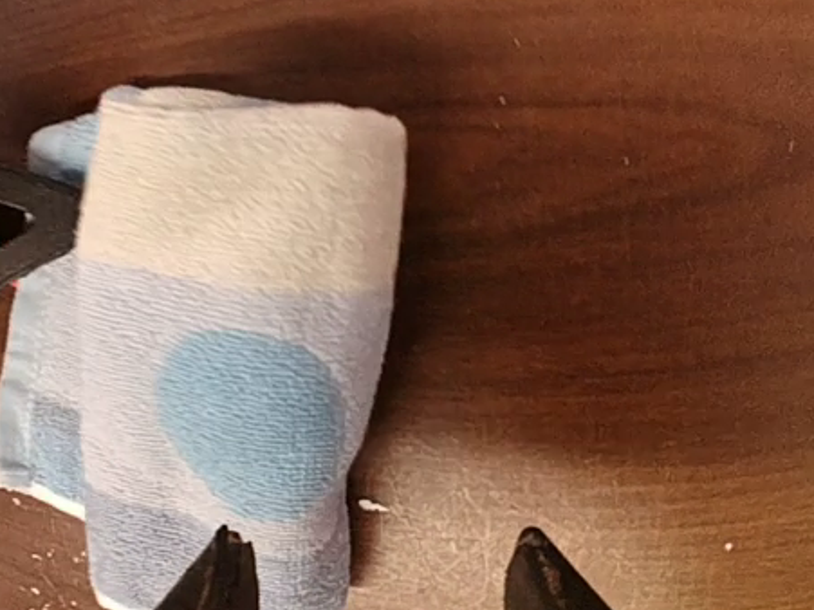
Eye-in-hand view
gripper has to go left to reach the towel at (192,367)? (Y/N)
Y

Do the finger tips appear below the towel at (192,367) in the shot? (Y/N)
Y.

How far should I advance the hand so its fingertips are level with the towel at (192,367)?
For the fingertips to be even with the towel at (192,367), the arm must advance 44 millimeters.

